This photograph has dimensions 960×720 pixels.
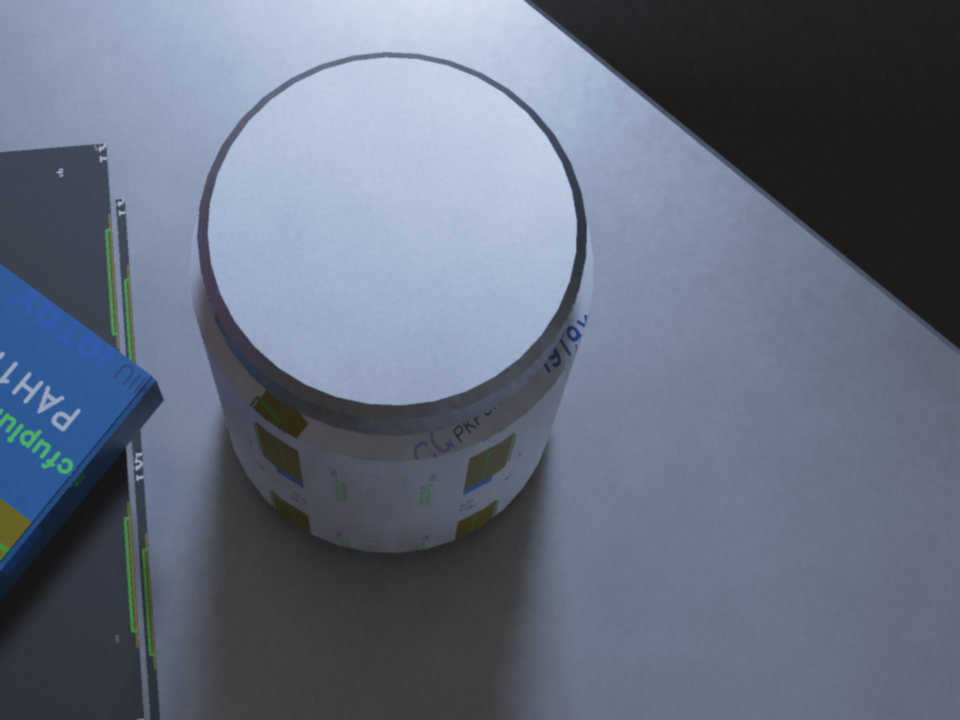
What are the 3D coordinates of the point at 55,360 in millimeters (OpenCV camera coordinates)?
(-83, 0, 402)

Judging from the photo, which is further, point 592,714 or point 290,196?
point 592,714

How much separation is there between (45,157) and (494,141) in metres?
0.12

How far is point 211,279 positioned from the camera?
34.6 cm

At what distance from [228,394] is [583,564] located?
0.351ft

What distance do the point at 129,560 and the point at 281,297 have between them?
89 mm

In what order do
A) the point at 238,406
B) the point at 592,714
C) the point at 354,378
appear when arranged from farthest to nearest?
the point at 592,714, the point at 238,406, the point at 354,378

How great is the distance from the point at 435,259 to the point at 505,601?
0.12 meters

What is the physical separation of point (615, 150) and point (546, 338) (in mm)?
137

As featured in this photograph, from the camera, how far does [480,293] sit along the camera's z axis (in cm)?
34.7

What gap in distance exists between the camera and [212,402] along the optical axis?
0.45 m

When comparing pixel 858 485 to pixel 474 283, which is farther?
pixel 858 485

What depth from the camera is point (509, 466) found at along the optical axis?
40.0cm

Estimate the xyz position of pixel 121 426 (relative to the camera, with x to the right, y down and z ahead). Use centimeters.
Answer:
(-7.0, 1.3, 40.2)

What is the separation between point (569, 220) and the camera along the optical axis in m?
0.35

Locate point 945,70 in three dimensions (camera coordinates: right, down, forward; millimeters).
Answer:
(204, -127, 903)

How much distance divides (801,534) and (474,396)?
0.438ft

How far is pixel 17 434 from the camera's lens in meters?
0.40

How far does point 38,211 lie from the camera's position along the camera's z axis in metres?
0.43

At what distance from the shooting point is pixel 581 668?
0.44m

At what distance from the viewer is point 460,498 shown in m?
0.40

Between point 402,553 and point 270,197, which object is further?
point 402,553

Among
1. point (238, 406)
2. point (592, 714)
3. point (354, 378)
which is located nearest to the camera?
point (354, 378)
